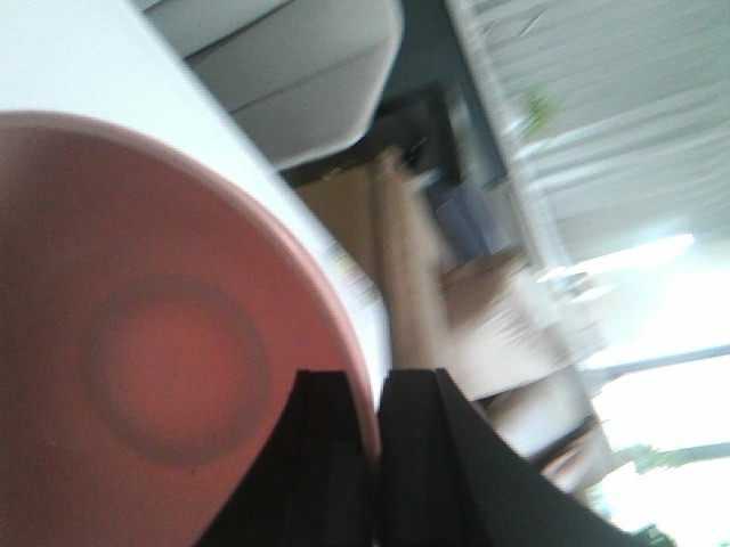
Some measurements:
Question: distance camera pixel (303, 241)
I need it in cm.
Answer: Approx. 71.3 cm

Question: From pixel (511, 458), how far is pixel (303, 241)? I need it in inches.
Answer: Approx. 25.0 in

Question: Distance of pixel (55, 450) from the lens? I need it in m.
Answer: Approx. 0.159 m

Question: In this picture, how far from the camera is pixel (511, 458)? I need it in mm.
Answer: Approx. 87 mm

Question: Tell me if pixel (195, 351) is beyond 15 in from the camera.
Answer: No

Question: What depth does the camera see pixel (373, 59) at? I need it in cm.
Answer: Approx. 102.4 cm

